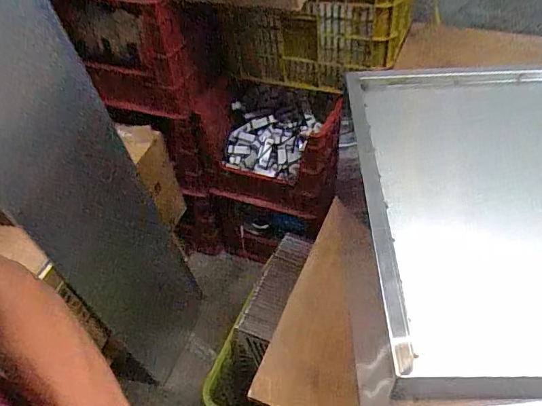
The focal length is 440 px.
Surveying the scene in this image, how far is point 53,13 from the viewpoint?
1.056 meters

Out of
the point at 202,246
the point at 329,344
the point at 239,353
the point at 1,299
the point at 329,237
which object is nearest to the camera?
the point at 1,299

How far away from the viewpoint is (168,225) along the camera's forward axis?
1550mm

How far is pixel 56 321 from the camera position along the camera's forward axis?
0.365 metres

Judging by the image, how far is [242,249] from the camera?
67.88 inches

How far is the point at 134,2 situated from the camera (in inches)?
48.74

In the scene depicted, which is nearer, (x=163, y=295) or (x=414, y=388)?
(x=414, y=388)

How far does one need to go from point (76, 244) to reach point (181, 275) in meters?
0.394

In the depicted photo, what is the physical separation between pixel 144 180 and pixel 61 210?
1.206 feet

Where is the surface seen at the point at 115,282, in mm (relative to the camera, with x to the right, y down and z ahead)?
(-575, 296, 1631)

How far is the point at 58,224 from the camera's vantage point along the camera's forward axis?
1.577 metres

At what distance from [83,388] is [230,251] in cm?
141.3

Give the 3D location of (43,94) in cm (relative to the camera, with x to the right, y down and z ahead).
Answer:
(-68.5, -32.7, 132.8)

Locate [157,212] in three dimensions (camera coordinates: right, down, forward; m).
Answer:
(-0.391, 0.034, 1.524)

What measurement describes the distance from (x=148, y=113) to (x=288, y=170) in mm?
494

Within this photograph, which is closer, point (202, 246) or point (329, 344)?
point (329, 344)

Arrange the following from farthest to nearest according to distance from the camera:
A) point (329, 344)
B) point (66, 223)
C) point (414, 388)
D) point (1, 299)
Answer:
point (66, 223) → point (329, 344) → point (414, 388) → point (1, 299)

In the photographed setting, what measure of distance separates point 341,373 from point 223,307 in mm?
1046

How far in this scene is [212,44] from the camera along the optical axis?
1399 millimetres

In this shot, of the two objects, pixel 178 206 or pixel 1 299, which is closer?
pixel 1 299

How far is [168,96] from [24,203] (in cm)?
67.4

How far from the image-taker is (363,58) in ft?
4.172

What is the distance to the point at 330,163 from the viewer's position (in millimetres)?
1285
